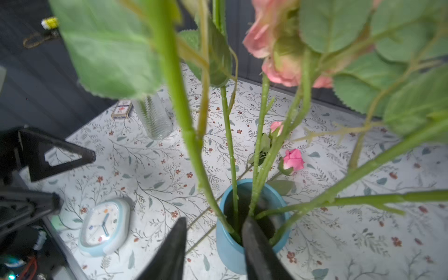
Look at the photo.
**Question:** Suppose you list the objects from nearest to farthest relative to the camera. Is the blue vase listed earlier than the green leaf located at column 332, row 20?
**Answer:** No

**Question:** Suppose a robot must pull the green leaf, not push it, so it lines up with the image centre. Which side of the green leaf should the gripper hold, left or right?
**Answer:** Left

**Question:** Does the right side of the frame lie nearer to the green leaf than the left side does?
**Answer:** Yes

